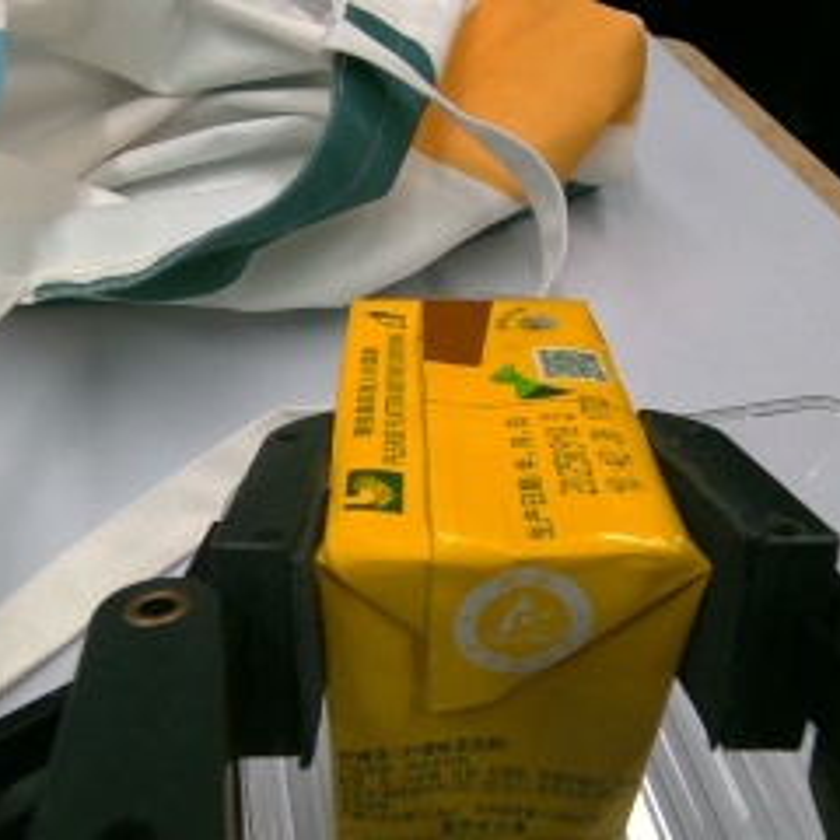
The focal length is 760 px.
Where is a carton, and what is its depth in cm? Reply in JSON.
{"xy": [512, 568], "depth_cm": 6.6}
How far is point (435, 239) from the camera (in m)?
0.30
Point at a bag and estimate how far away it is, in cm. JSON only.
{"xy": [194, 152], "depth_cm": 36.2}
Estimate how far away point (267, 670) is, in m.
0.07
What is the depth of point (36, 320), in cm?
29.9
